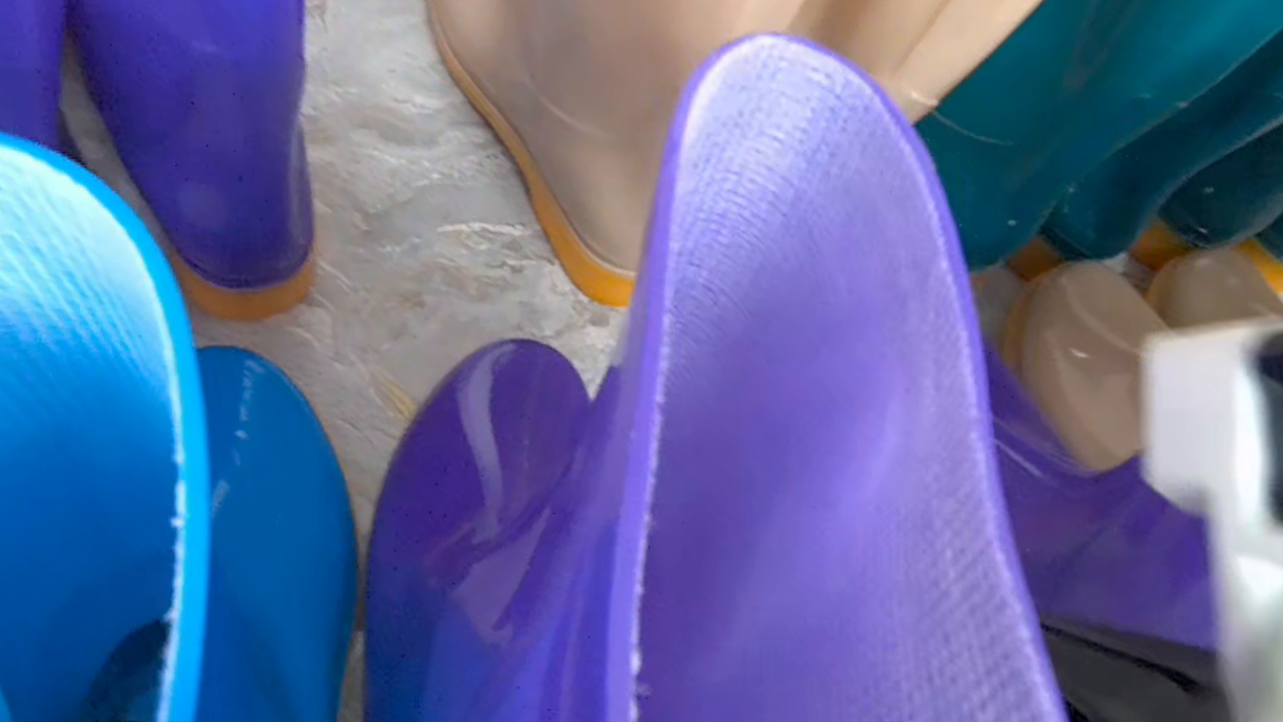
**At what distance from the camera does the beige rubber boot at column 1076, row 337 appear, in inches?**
17.6 inches

